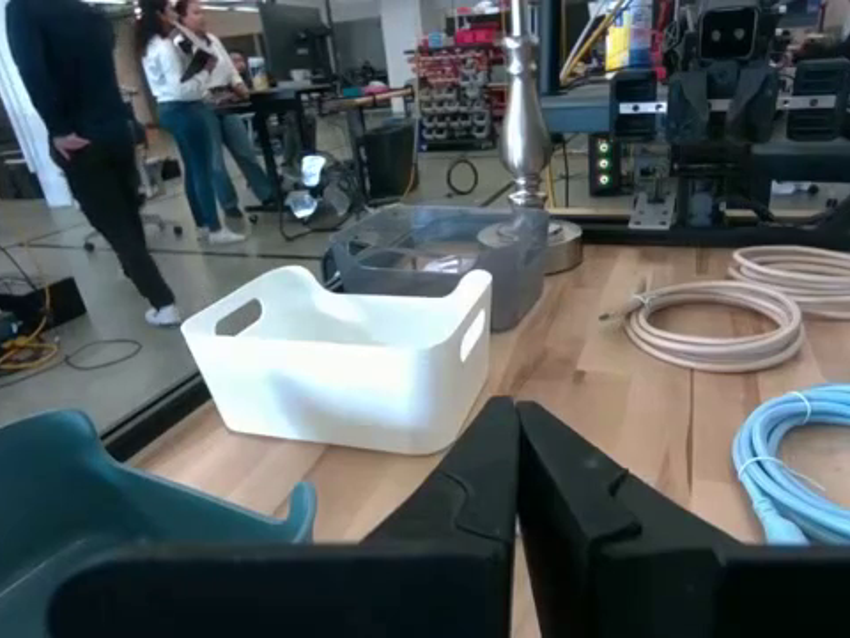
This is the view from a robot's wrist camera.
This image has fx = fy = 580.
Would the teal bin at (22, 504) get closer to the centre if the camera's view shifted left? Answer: Yes.
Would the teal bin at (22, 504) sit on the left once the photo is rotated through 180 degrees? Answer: No.
